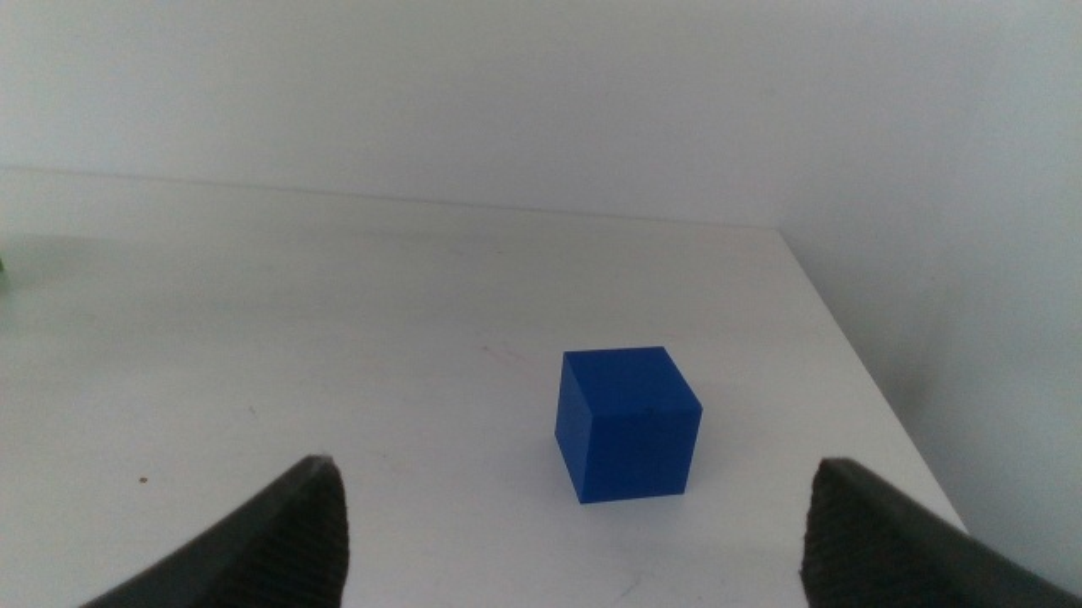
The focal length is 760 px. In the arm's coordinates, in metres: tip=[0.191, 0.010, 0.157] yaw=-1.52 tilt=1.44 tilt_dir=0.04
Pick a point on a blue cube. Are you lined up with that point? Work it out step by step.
Blue cube: pixel (626, 421)
Going straight down, the gripper lands: below the image
Offset right in the image: about 0.041 m
Offset up in the image: about 0.174 m
Image right, in the arm's axes = (cos(yaw), sin(yaw)) = (cos(-1.52), sin(-1.52)) = (0.051, -0.999)
Image up, in the arm's axes = (-sin(yaw), cos(yaw)) = (0.999, 0.051)
Move = offset right * image right + offset up * image up = 0.041 * (0.051, -0.999) + 0.174 * (0.999, 0.051) = (0.176, -0.032) m
Goal = tip + move = (0.191, 0.010) + (0.176, -0.032) = (0.367, -0.022) m
Distance to move = sqrt(0.176^2 + (-0.032)^2) = 0.179 m
Lined up (within 0.02 m)? 0.179 >= 0.02, so no
